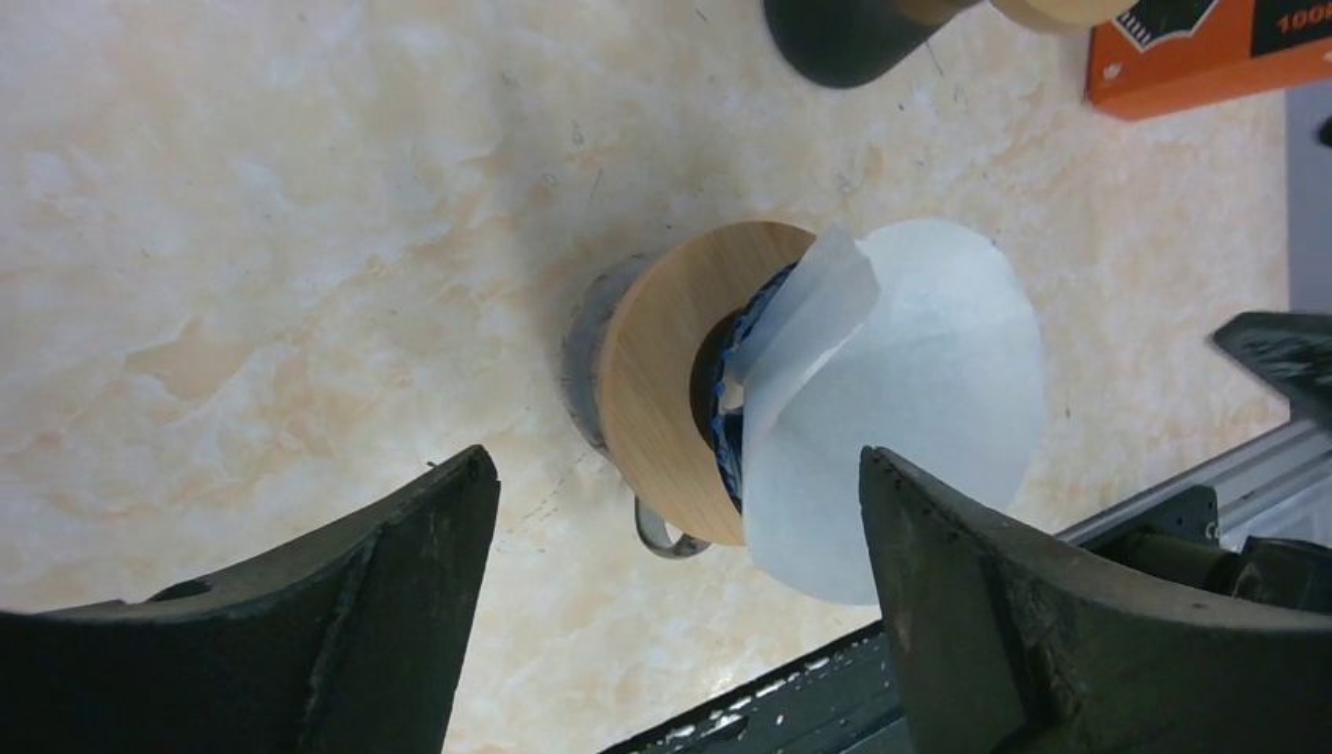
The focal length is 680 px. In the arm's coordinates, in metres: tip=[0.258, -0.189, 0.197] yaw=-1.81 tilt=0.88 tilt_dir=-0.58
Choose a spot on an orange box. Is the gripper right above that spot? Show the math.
Orange box: pixel (1186, 54)
Where the gripper would land: (528, 398)
Gap right in the image ≈ 0.378 m
Gap up in the image ≈ 0.198 m
Image right, in the arm's axes = (cos(yaw), sin(yaw)) = (cos(-1.81), sin(-1.81)) = (-0.237, -0.972)
Image up, in the arm's axes = (-sin(yaw), cos(yaw)) = (0.972, -0.237)
Move = gap right × image right + gap up × image up = 0.378 × (-0.237, -0.972) + 0.198 × (0.972, -0.237) = (0.103, -0.414) m
New position = tip + move = (0.258, -0.189) + (0.103, -0.414) = (0.361, -0.603) m
Distance to move = √(0.103² + (-0.414)²) = 0.427 m
Lined up (within 0.02 m)? 0.427 ≥ 0.02, so no
